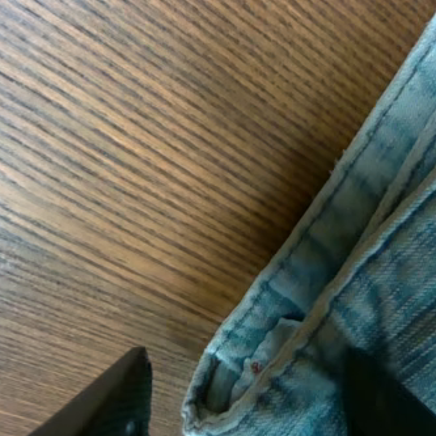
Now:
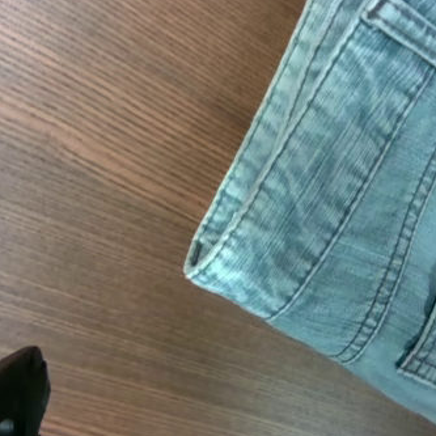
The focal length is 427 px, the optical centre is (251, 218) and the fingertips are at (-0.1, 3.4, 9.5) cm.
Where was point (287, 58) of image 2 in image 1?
[421, 55]
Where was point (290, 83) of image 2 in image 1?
[418, 107]
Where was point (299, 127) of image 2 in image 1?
[420, 216]
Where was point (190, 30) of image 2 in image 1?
out of view
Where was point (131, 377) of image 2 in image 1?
out of view
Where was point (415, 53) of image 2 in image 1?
out of view
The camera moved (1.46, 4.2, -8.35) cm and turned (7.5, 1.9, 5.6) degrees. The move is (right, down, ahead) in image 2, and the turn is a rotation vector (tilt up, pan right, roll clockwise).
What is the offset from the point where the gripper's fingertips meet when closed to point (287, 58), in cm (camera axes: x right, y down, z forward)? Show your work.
In image 1: (421, 55)
Lens distortion: small
With the camera's turn undone = (421, 55) rotated by (-7.5, -1.9, -5.6) degrees = (385, 104)
Parallax in x = 385 - 287 = 98 px
Pixels from centre = 385 - 251 = 134 px
Depth = (focal length × move right - pixels from centre × move ahead) / parallax = (427 × 1.46 - 134 × (-8.35)) / 98 = (623.42 - (-1118.9)) / 98 = 1742.32 / 98 = 17.8 cm
Right of the camera = (x - centre x) × depth / focal length = (287 - 251) × 17.8 / 427 = 1.5 cm
Down from the camera = (y - centre y) × depth / focal length = (58 - 218) × 17.8 / 427 = -6.7 cm
Offset = (right, down, depth) - fingertips = (1.5, -6.7, 17.8) - (-0.1, 3.4, 9.5) = (1.6, -10.1, 8.3) cm
Would the fingertips close on that exact spot? no
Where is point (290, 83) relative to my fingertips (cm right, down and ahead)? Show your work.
In image 1: (418, 107)
Lens distortion: small
With the camera's turn undone = (418, 107) rotated by (-7.5, -1.9, -5.6) degrees = (389, 152)
Parallax in x = 389 - 290 = 99 px
Pixels from centre = 389 - 251 = 138 px
Depth = (focal length × move right - pixels from centre × move ahead) / parallax = (427 × 1.46 - 138 × (-8.35)) / 99 = (623.42 - (-1152.3)) / 99 = 1775.72 / 99 = 17.9 cm
Right of the camera = (x - centre x) × depth / focal length = (290 - 251) × 17.9 / 427 = 1.6 cm
Down from the camera = (y - centre y) × depth / focal length = (83 - 218) × 17.9 / 427 = -5.7 cm
Offset = (right, down, depth) - fingertips = (1.6, -5.7, 17.9) - (-0.1, 3.4, 9.5) = (1.7, -9.1, 8.4) cm
Would the fingertips close on that exact spot? no
